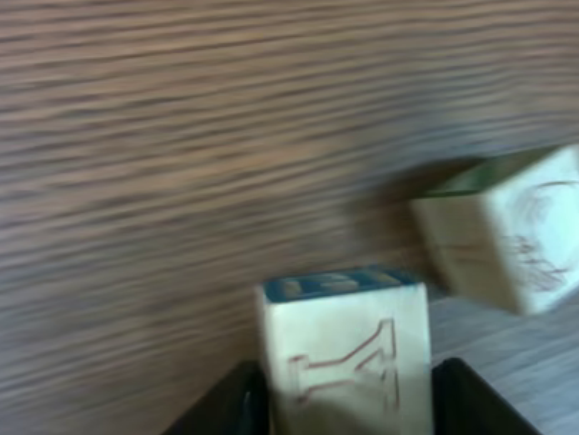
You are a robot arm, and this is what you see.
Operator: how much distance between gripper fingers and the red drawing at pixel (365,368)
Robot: 12mm
